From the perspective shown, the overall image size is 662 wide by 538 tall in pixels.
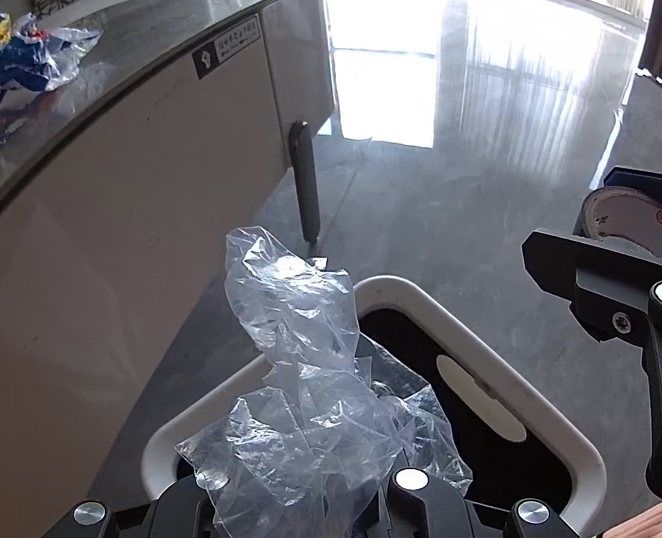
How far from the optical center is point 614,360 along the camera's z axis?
1.640 ft

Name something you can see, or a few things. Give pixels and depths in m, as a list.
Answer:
- white bin (586, 460): 0.168 m

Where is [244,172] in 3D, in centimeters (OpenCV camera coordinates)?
(-9.6, -11.0, 43.4)

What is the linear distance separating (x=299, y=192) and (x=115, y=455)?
0.468 meters

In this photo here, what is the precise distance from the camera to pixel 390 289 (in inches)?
9.92

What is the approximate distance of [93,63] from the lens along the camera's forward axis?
29.4 cm

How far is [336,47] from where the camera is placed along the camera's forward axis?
1.350m

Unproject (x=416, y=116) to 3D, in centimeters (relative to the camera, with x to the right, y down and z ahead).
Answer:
(21.9, -39.1, 95.5)

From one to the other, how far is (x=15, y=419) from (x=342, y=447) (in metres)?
0.256

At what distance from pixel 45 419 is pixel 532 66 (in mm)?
1659

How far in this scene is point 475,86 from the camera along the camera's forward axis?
1084 millimetres

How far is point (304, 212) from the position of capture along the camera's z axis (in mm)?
617

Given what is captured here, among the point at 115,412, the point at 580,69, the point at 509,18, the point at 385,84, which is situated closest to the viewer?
the point at 115,412

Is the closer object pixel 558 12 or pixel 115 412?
pixel 115 412

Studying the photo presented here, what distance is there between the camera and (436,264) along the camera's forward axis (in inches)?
24.95

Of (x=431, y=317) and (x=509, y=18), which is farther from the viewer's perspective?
(x=509, y=18)

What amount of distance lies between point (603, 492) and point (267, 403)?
195 mm

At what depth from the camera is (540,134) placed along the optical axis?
2.943 ft
